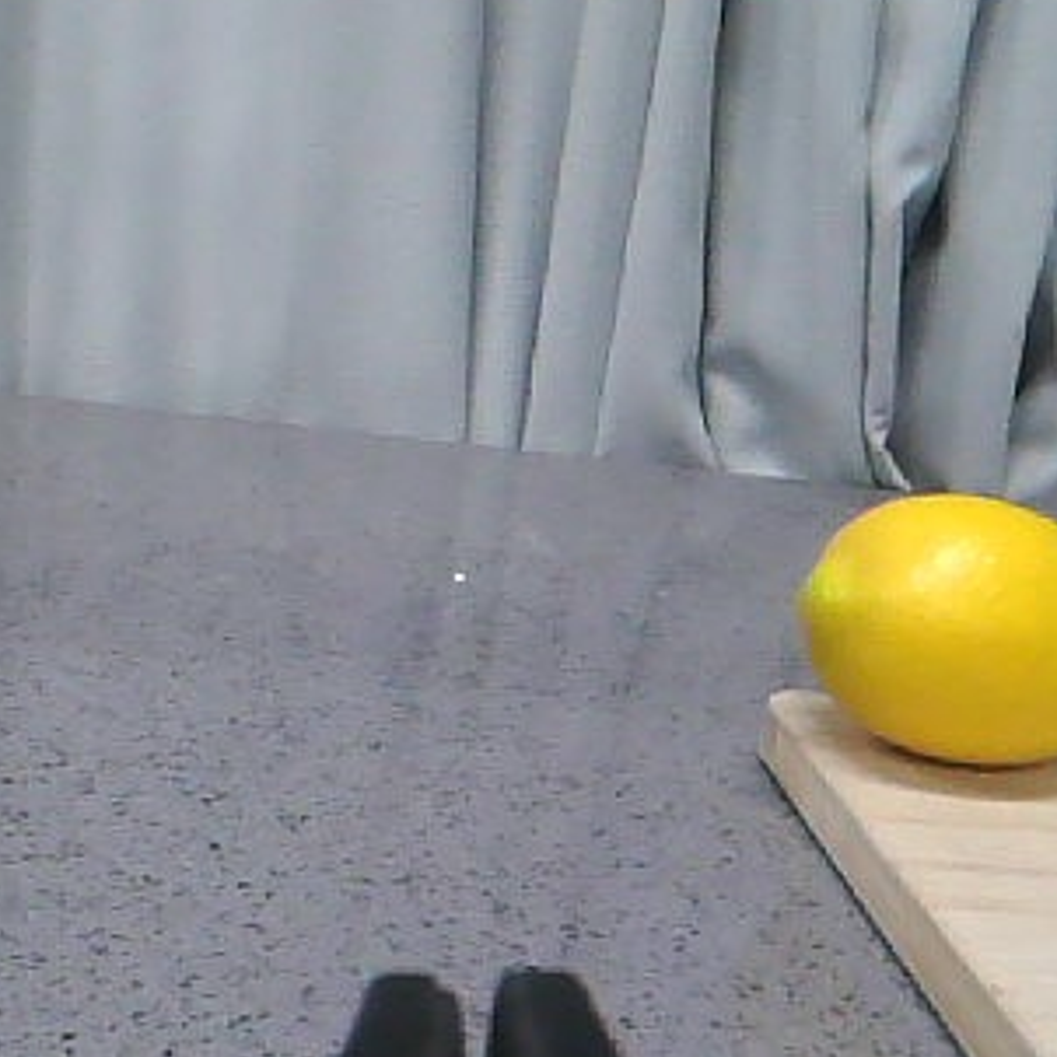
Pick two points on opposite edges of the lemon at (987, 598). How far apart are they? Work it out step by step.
True size ≈ 6.4 cm
Edges: (911, 752), (1031, 511)
Size in the image = √((1031 − 911)² + (752 − 511)²) = 269 px
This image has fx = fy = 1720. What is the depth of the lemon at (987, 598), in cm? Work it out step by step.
Depth = focal length × true size ÷ size in the image = 1720 × 6.4 ÷ 269 = 40.9 cm
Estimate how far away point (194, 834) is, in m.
0.38
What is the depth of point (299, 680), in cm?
47.2
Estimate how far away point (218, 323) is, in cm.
75.3
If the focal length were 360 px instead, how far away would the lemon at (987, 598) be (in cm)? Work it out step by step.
Depth = focal length × true size ÷ size in the image = 360 × 6.4 ÷ 269 = 8.6 cm
